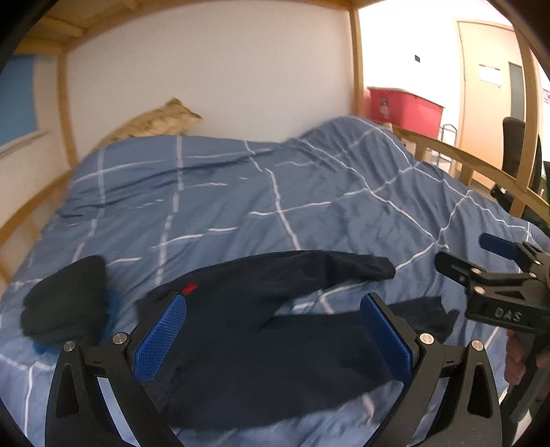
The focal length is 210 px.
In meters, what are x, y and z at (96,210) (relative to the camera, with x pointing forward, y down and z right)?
(0.607, -0.091, -0.680)

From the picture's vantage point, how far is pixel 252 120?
3.532ft

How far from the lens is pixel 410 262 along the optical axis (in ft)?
1.242

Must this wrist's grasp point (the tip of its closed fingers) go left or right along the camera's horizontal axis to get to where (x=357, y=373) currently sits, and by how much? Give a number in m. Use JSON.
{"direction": "right", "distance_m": 0.106}

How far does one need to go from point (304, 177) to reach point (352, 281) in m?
0.449

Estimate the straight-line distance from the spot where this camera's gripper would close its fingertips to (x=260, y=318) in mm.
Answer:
194

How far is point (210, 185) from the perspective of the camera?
69.1 centimetres

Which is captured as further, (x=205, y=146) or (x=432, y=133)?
(x=432, y=133)

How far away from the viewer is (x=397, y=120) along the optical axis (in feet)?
3.194

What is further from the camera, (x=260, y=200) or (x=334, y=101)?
(x=334, y=101)

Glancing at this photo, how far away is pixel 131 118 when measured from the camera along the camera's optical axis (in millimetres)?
875

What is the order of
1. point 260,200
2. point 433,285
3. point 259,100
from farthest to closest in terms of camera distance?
point 259,100, point 260,200, point 433,285

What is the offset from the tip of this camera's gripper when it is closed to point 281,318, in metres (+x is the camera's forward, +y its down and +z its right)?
(0.178, 0.095, 0.013)

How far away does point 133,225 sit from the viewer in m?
0.513

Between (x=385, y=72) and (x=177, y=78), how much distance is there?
1360mm

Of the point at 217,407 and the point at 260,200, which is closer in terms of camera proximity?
the point at 217,407

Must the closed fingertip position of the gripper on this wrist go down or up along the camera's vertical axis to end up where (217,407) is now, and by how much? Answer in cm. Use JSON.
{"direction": "down", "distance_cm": 17.1}

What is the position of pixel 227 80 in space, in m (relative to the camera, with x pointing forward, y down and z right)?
(0.926, -0.849, -0.247)

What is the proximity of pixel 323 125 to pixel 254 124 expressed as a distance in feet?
1.277

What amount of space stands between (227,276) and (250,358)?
6.37 inches

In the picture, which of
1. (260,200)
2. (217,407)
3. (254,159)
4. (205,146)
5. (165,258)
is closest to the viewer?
(217,407)

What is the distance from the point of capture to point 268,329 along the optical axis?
0.953 feet

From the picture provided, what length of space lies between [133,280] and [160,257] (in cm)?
8.3

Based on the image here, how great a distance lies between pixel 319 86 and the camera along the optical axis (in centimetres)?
105.1

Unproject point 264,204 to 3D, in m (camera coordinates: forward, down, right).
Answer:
(0.574, -0.082, -0.022)

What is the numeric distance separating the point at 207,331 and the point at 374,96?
4.986 ft

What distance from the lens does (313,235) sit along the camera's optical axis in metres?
0.493
